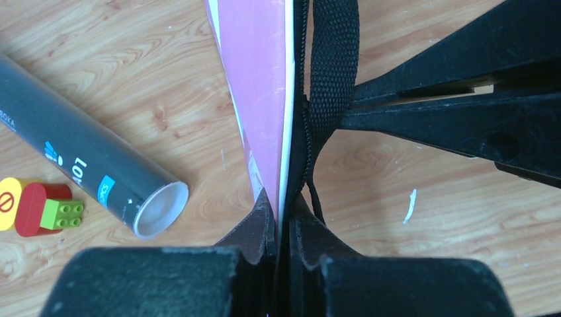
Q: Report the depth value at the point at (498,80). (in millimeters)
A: ~79 millimeters
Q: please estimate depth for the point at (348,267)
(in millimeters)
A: ~36 millimeters
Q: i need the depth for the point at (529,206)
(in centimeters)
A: ~24.1 centimeters
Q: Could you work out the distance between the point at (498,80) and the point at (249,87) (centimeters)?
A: ~9.2 centimeters
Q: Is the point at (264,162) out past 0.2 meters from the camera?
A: nope
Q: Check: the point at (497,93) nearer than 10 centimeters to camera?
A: yep
